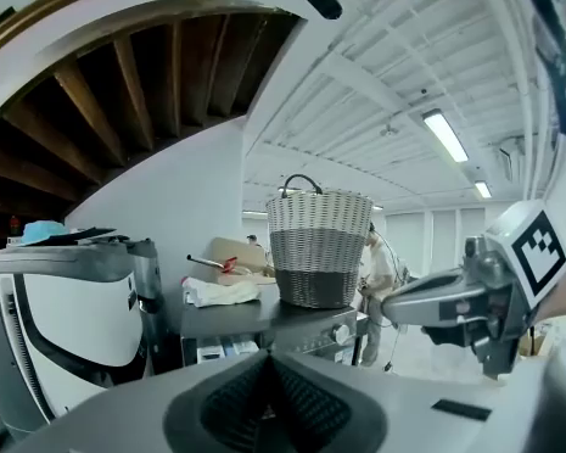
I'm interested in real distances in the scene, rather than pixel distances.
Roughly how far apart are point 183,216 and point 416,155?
3.569 m

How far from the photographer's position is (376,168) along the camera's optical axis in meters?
3.539

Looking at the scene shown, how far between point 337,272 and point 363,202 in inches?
10.32

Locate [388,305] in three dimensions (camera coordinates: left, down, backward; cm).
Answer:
(-11.2, 7.7, -16.6)

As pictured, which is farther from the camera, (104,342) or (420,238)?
(420,238)

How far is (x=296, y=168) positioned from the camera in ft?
11.868

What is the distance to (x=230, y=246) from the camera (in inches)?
71.17

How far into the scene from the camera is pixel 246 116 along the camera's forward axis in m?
1.952

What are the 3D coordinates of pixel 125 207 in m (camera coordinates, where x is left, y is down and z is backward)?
(1.437, -0.230, -1.369)

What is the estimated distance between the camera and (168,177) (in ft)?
5.207

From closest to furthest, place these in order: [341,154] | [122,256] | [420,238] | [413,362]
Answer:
[122,256] < [413,362] < [341,154] < [420,238]

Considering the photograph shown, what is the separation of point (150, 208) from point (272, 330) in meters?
1.674

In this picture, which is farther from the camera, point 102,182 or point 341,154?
point 341,154

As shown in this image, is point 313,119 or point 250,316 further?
point 313,119

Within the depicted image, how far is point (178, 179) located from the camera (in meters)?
1.635

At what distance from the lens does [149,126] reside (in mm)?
1217

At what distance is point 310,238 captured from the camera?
62.8cm

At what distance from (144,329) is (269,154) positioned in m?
2.867

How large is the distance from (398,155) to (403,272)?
2.260m

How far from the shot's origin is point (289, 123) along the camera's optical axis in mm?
2379

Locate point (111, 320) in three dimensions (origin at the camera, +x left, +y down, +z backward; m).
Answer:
(0.521, 0.268, -0.369)

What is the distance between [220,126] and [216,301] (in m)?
1.924

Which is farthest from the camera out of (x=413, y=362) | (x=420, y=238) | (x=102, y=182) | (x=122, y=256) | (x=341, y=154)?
(x=420, y=238)
